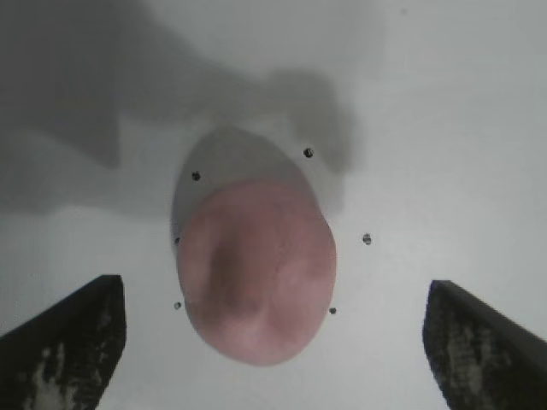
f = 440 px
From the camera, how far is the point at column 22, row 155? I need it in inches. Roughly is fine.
It's 7in away.
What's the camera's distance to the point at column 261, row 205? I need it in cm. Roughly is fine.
Roughly 15cm from the viewpoint.
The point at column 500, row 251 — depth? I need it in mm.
It's roughly 185mm from the lens.
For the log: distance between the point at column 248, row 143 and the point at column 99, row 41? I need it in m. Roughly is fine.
About 0.07m apart.
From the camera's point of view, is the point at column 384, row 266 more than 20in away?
no
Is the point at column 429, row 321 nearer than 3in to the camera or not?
no
